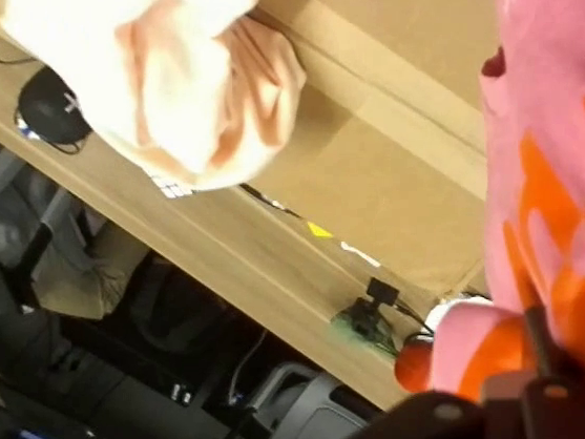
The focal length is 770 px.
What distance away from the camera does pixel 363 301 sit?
129.7 centimetres

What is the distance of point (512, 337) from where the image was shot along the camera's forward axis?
152 millimetres

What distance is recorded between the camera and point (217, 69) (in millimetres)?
459

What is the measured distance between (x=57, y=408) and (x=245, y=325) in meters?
0.759

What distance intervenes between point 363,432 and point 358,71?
15.09 inches

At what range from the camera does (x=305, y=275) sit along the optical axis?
4.324 ft

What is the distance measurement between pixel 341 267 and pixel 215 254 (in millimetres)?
220

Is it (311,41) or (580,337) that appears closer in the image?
(580,337)

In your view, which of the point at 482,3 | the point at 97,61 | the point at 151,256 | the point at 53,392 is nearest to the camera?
the point at 482,3

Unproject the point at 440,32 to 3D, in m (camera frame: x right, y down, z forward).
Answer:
(0.081, -0.103, 0.419)

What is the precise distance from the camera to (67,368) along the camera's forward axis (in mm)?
3021

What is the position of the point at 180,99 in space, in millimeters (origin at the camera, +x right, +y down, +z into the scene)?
(-63, -70, 474)

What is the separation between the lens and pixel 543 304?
148 mm

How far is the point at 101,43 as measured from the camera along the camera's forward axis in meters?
0.451

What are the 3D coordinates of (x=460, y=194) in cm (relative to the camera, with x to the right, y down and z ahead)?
(11.2, -1.7, 50.7)

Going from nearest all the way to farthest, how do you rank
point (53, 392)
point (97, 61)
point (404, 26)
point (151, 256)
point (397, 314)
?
point (404, 26) < point (97, 61) < point (397, 314) < point (151, 256) < point (53, 392)

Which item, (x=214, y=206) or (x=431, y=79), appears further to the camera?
(x=214, y=206)

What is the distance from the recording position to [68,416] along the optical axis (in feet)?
9.294

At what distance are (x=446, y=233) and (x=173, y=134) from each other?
0.648ft

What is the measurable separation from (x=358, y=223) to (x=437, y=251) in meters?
0.067

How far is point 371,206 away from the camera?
1.873ft

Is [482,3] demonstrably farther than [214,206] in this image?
No

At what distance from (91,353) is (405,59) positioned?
2.606 meters
